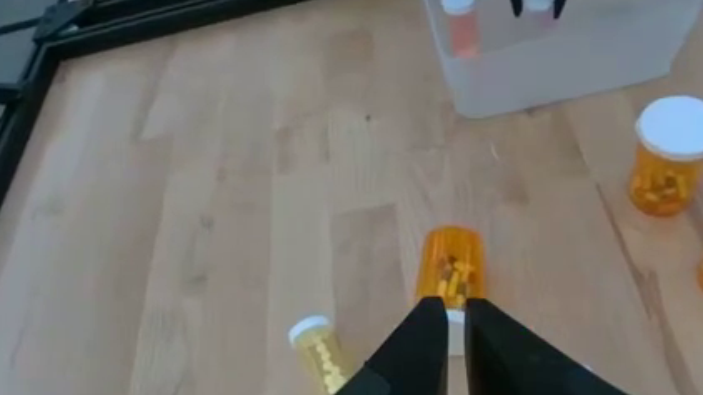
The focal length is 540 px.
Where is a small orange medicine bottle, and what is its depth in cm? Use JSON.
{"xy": [453, 255], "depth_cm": 32.5}
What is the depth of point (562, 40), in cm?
36.4
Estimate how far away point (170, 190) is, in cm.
44.0
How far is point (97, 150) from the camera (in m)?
0.486
